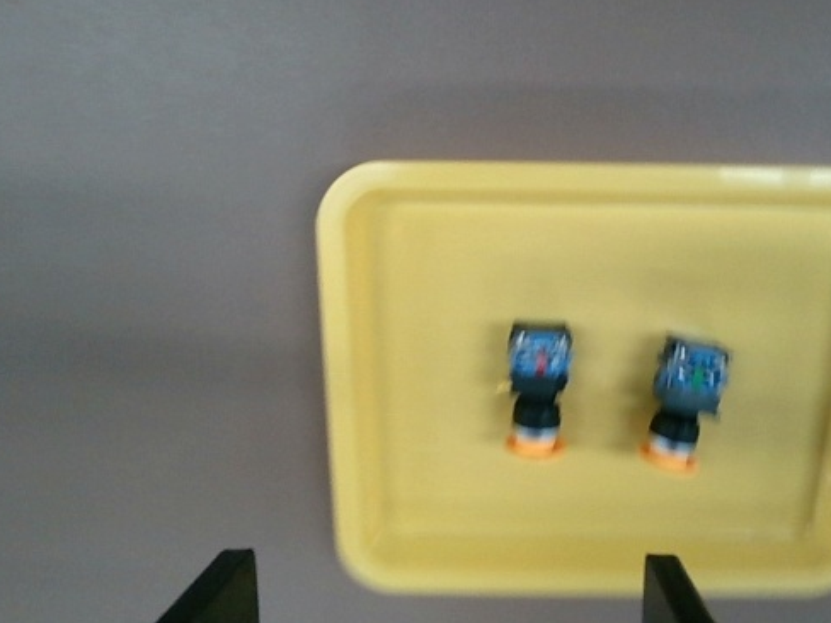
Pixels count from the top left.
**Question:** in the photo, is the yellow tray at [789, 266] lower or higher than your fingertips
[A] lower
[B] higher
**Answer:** B

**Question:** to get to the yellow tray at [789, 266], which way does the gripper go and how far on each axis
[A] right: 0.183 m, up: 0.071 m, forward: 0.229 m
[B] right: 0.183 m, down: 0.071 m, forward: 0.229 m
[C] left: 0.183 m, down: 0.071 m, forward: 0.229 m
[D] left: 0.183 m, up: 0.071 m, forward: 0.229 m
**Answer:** A

